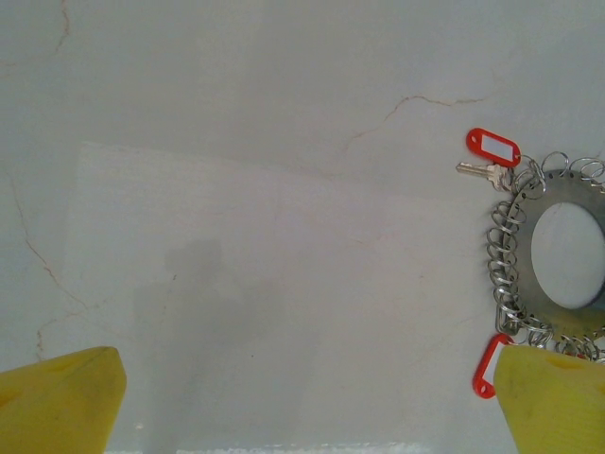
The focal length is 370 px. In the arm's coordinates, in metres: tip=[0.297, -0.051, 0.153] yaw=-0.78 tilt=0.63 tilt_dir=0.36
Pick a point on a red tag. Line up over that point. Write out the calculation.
Red tag: at (492, 148)
Going straight down, the gripper lands at: (241, 310)
Error right in the image ≈ 0.192 m
Error up in the image ≈ 0.116 m
Image right, in the arm's axes = (cos(yaw), sin(yaw)) = (cos(-0.78), sin(-0.78)) = (0.711, -0.703)
Image up, in the arm's axes = (-sin(yaw), cos(yaw)) = (0.703, 0.711)
Move = error right × image right + error up × image up = 0.192 × (0.711, -0.703) + 0.116 × (0.703, 0.711) = (0.218, -0.052) m
New position = tip + move = (0.297, -0.051) + (0.218, -0.052) = (0.515, -0.103) m
Length of the move = √(0.218² + (-0.052)²) = 0.224 m
Lined up to begin with (within 0.02 m)? 0.224 ≥ 0.02, so no
